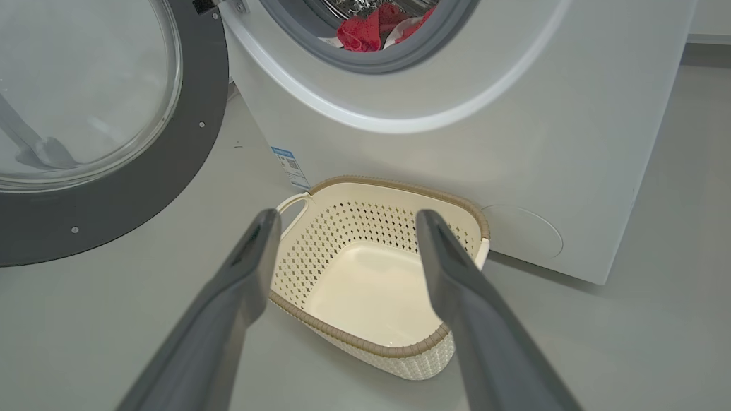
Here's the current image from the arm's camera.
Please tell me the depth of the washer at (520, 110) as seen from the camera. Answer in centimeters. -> 36 cm.
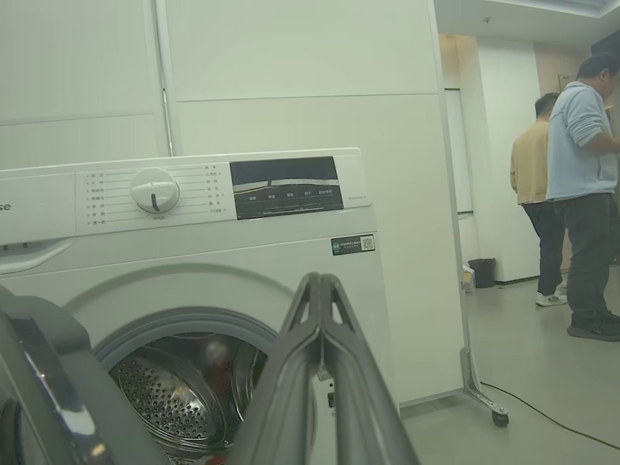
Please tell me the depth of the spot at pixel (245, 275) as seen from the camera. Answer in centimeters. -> 38 cm.
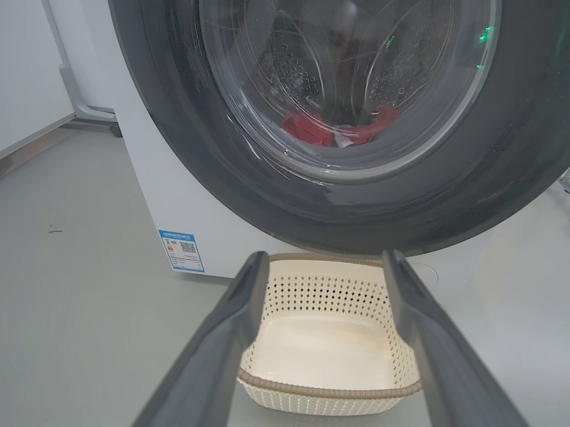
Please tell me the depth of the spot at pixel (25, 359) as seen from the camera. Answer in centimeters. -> 43 cm.
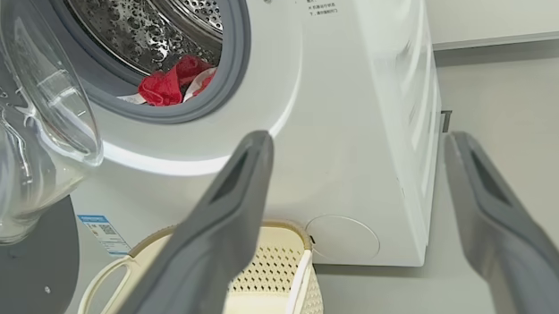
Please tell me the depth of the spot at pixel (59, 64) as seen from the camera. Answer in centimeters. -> 45 cm.
